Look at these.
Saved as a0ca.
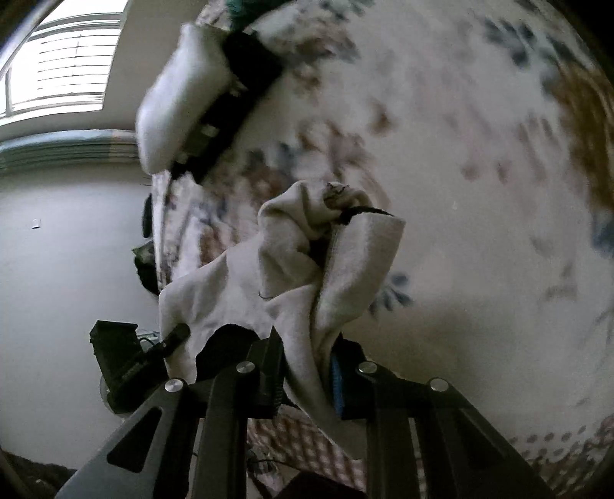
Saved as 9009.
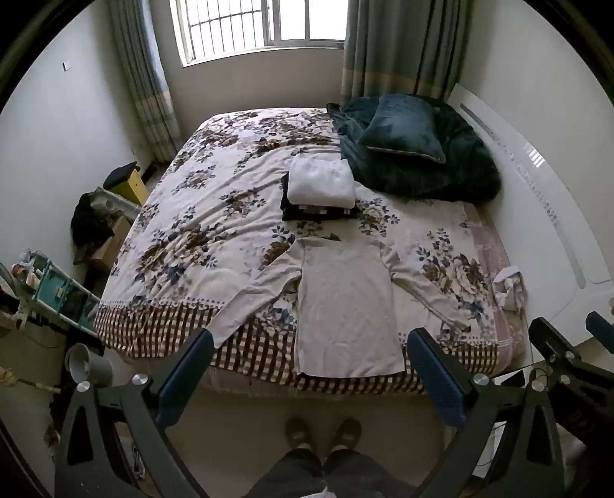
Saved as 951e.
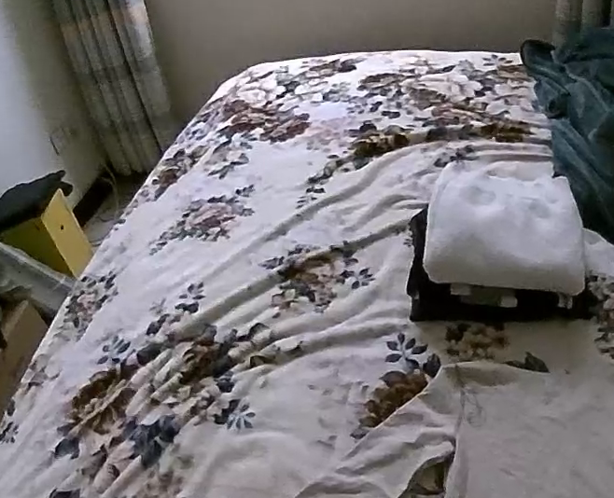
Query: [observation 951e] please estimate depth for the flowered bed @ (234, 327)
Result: around 94.9 centimeters
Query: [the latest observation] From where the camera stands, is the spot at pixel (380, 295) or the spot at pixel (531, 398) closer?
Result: the spot at pixel (531, 398)
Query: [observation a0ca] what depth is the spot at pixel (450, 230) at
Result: around 15.4 centimeters
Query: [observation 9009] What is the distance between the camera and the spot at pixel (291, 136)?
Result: around 118.3 centimeters
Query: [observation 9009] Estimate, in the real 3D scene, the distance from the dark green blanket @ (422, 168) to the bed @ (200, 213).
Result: around 94.3 centimeters
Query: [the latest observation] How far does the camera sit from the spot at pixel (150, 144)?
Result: around 221.1 centimeters
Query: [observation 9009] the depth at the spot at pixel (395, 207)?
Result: around 91.9 centimeters
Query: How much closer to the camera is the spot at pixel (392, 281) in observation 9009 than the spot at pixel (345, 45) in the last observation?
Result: 120.6 centimeters
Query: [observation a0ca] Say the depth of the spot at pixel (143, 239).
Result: around 187.5 centimeters
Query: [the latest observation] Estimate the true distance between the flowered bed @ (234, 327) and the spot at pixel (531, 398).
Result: around 49.1 centimeters
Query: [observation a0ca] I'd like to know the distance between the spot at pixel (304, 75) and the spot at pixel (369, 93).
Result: around 11.9 centimeters
